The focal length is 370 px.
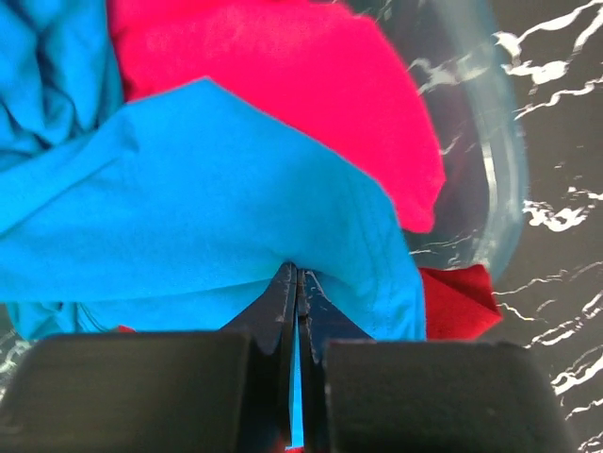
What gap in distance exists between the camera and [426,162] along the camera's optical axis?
0.598ft

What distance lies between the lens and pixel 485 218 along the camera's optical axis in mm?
264

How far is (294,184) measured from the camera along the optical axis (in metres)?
0.152

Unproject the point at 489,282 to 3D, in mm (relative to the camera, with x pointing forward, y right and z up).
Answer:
(177, 90, -25)

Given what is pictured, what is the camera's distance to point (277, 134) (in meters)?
0.151

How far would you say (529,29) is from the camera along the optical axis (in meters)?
0.228

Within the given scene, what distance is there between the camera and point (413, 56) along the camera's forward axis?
225 millimetres

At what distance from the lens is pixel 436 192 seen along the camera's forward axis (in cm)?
19.1

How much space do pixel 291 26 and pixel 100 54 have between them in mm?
73

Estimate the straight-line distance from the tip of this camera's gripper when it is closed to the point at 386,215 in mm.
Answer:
45

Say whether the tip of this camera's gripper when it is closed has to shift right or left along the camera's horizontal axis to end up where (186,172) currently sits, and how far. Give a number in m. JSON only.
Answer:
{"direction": "left", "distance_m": 0.046}

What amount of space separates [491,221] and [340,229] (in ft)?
0.544

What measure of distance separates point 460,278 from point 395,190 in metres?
0.053

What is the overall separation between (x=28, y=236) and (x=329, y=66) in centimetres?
14.3

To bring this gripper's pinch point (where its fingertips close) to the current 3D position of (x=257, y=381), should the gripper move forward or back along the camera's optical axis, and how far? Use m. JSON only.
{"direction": "back", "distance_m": 0.102}

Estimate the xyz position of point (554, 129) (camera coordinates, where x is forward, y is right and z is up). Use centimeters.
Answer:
(24.9, 17.3, 6.9)

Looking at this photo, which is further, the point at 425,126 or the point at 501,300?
the point at 501,300

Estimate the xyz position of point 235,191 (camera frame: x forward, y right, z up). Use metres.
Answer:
(0.151, -0.028, 0.016)

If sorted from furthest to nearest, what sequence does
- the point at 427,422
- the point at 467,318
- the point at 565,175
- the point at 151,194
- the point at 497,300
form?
1. the point at 497,300
2. the point at 565,175
3. the point at 467,318
4. the point at 151,194
5. the point at 427,422

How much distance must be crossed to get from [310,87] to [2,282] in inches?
5.99

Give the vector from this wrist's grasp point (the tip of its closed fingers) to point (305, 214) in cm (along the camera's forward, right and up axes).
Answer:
(0.3, 0.3, 2.6)

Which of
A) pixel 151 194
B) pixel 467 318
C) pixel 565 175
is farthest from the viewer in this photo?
pixel 565 175

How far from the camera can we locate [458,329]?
174 mm

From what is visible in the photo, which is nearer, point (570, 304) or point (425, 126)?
point (425, 126)

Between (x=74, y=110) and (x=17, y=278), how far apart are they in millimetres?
75

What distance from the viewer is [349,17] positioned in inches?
5.96

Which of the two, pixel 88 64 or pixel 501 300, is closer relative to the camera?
pixel 88 64
